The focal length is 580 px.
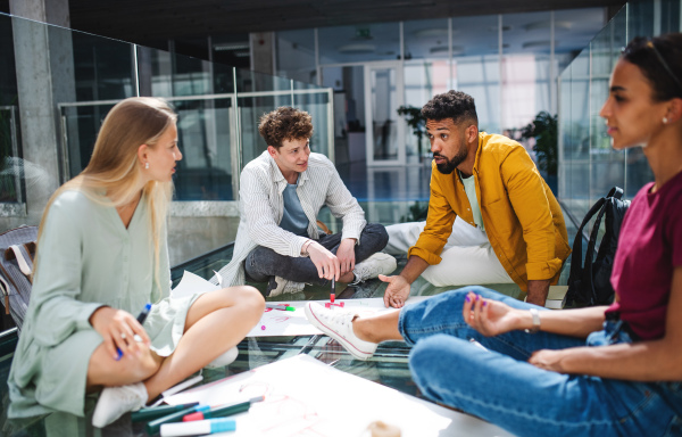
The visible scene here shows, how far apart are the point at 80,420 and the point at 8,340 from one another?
1071 mm

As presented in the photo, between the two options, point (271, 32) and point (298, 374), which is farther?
point (271, 32)

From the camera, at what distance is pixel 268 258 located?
10.8 ft

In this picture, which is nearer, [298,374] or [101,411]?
[101,411]

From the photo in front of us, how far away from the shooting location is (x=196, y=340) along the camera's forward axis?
6.41 feet

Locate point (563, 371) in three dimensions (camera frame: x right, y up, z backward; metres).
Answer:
(0.53, -0.37, -1.39)

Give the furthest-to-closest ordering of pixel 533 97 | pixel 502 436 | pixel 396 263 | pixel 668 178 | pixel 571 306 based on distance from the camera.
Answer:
pixel 533 97
pixel 396 263
pixel 571 306
pixel 502 436
pixel 668 178

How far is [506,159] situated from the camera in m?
2.82

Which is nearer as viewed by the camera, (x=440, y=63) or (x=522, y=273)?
(x=522, y=273)

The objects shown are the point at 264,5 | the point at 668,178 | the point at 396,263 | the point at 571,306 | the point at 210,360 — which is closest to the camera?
the point at 668,178

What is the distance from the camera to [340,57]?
1353 cm

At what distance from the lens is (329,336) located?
238cm

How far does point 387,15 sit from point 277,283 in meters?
9.25

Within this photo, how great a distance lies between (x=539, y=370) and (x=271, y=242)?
1998 mm

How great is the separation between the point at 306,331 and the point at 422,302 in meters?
0.90

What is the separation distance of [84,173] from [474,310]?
126cm

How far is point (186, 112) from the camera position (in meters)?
5.74

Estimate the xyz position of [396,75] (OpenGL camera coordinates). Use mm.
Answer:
(1281, 3314, -13422)

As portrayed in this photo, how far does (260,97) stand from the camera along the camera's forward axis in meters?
6.27

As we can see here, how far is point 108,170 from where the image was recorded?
72.1 inches

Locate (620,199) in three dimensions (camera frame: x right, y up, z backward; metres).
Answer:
(1.18, 0.08, -2.45)

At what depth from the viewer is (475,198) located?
3.05 metres

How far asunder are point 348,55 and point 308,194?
10.7m
